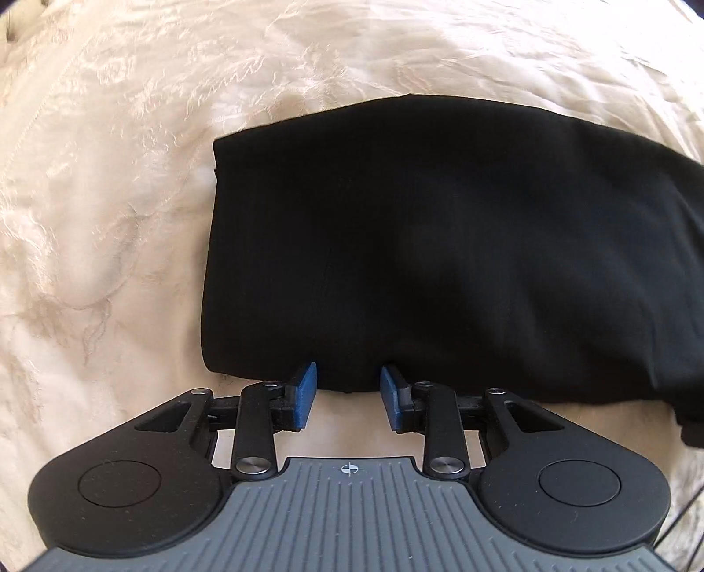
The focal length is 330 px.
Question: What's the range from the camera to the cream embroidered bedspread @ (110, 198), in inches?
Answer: Roughly 7.0 inches.

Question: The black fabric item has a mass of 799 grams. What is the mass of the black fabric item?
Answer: 799 grams

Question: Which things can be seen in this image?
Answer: A black piece of fabric, a cream embroidered cloth and a two-fingered gripper can be seen.

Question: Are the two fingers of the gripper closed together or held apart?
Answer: The two fingers of the gripper are held apart.

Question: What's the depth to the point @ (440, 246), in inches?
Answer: Roughly 5.1 inches.

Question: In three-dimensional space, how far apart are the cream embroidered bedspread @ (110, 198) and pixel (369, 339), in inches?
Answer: Roughly 8.0 inches.

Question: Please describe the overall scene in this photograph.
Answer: A robotic gripper with two fingers is seen from above at the bottom of the view. Beyond it, a piece of black fabric lies on a shiny cream cloth with an embroidered pattern. The black fabric extends out of view on the right.

